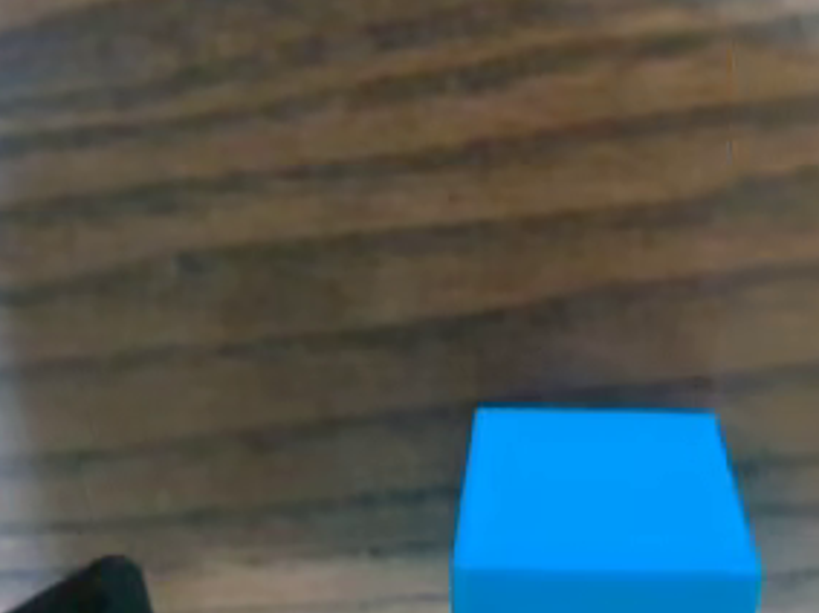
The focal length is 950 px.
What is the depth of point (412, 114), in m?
0.087
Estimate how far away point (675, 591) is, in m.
0.078
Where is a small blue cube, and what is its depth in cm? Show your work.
Pixel: (603, 559)
Edges: (452, 594), (756, 599)
Size in the image = sqrt((756 - 452)**2 + (599 - 594)**2) = 304 px
True size ~ 2.5 cm
Depth = focal length * true size / size in the image = 950 * 2.5 / 304 = 7.8 cm
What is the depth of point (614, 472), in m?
0.089
